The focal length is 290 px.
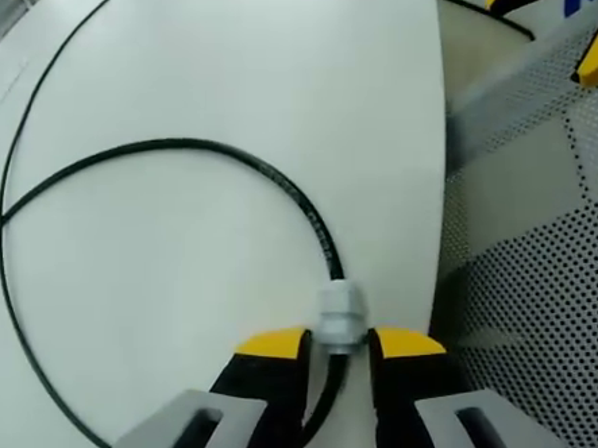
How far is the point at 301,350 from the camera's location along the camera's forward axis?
95 mm

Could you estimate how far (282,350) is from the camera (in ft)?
0.30

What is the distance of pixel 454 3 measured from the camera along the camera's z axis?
144.3cm

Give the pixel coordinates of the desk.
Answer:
[240,37]

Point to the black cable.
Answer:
(173, 145)

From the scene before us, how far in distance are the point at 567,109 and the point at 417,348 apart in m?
0.14

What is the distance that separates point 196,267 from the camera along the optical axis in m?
0.14

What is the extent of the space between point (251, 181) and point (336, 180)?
4.6 centimetres

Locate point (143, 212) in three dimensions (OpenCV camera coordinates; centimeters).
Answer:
(-9.1, -0.5, 15.0)

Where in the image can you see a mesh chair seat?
(577, 281)

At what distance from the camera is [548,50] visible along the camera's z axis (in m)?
0.09

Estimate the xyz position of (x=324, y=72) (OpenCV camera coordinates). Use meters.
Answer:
(0.016, -0.106, 0.179)

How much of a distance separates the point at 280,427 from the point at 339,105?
169 mm

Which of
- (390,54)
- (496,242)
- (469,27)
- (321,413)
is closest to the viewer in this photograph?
(321,413)

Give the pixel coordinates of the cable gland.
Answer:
(340, 317)

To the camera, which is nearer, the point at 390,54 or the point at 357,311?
the point at 357,311

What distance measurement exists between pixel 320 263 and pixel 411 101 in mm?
124

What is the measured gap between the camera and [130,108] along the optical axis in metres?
0.18

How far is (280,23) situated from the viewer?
20.2cm

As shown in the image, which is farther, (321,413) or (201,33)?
(201,33)

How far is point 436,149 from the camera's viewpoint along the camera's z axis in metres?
0.16
